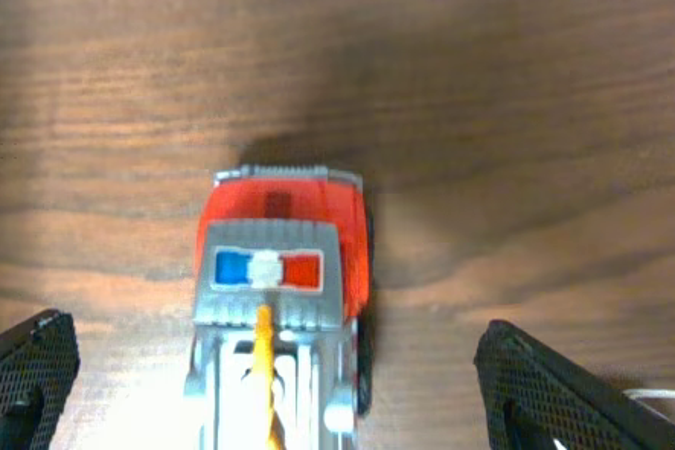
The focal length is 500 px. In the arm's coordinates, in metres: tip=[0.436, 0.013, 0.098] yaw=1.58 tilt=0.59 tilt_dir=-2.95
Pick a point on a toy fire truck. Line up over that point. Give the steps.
Toy fire truck: at (279, 380)
Where the gripper would land: (290, 326)
Gap right in the image ≈ -0.002 m
Gap up in the image ≈ -0.014 m
Image right, in the arm's axes = (cos(yaw), sin(yaw)) = (cos(1.58), sin(1.58)) = (-0.009, 1.000)
Image up, in the arm's axes = (-sin(yaw), cos(yaw)) = (-1.000, -0.009)
Move = gap right × image right + gap up × image up = -0.002 × (-0.009, 1.000) + (-0.014) × (-1.000, -0.009) = (0.014, -0.002) m
Goal = tip + move = (0.436, 0.013) + (0.014, -0.002) = (0.450, 0.011) m
Length of the move = √(0.014² + (-0.002)²) = 0.014 m
Lined up before moving (within 0.02 m)? 0.014 < 0.02, so yes
